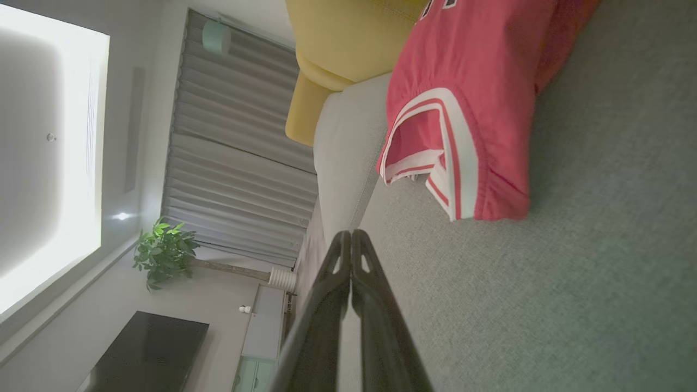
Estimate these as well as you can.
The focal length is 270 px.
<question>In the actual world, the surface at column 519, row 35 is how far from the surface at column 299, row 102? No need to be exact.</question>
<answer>About 289 cm.</answer>
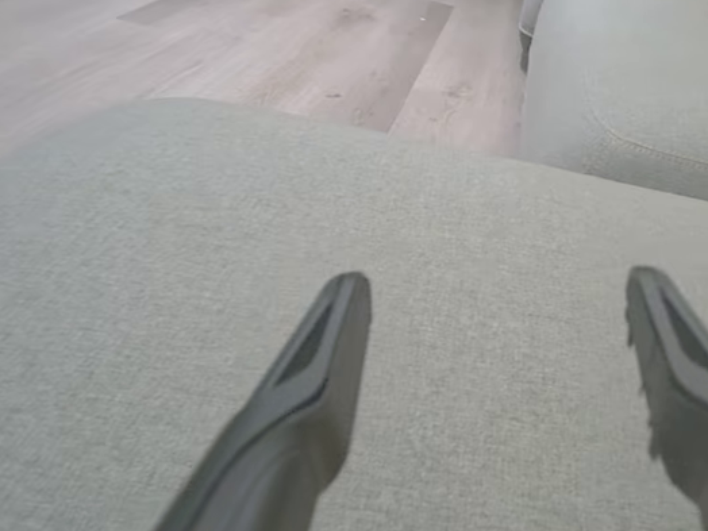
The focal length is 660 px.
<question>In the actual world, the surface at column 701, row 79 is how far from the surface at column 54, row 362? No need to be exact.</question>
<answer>About 78 cm.</answer>
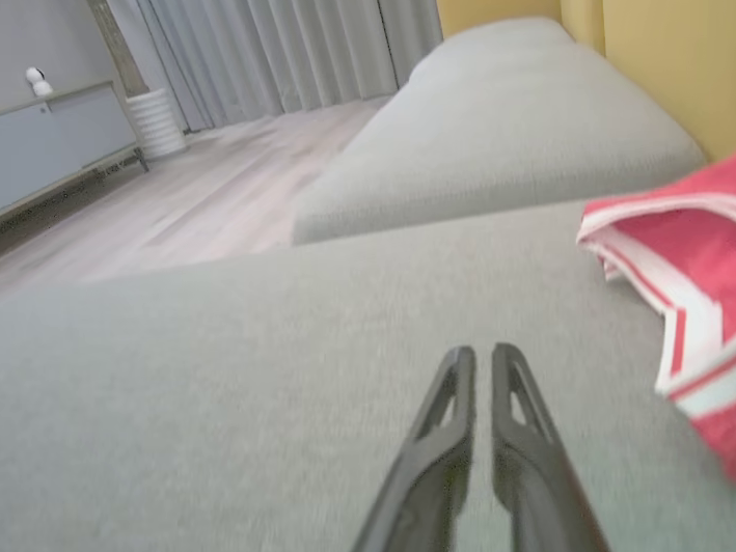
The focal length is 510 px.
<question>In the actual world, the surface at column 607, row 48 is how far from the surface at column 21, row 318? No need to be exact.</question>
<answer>About 144 cm.</answer>
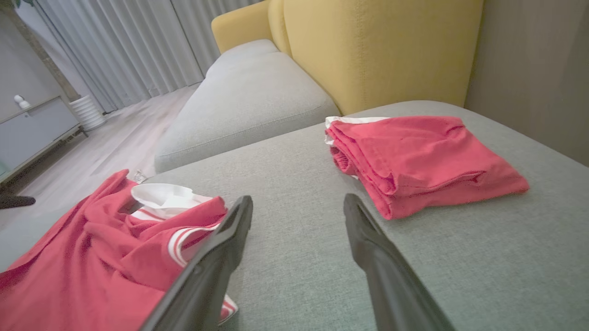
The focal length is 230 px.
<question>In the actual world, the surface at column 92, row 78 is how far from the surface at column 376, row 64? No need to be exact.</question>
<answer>About 429 cm.</answer>
